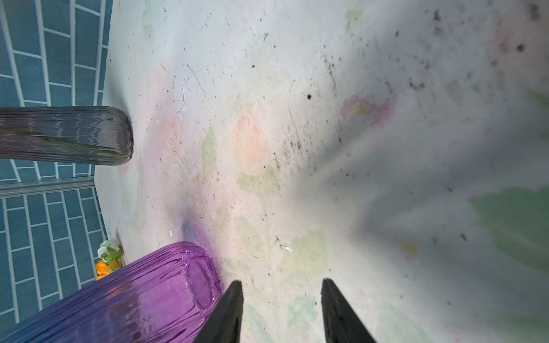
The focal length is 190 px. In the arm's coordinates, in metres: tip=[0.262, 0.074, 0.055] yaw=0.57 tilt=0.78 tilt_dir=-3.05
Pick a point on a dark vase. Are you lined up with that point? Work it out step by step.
Dark vase: pixel (71, 135)
Going straight down, the gripper lands at: (323, 250)
Offset right in the image ≈ -0.422 m
Offset up in the image ≈ 0.083 m
Image right, in the arm's axes = (cos(yaw), sin(yaw)) = (cos(0.57), sin(0.57)) = (0.842, 0.540)
Image up, in the arm's axes = (-sin(yaw), cos(yaw)) = (-0.540, 0.842)
Move = offset right · image right + offset up · image up = -0.422 · (0.842, 0.540) + 0.083 · (-0.540, 0.842) = (-0.400, -0.158) m
Goal = tip + move = (0.262, 0.074) + (-0.400, -0.158) = (-0.138, -0.084) m
Length of the move = √((-0.400)² + (-0.158)²) = 0.430 m
Lined up (within 0.02 m)? 0.430 ≥ 0.02, so no
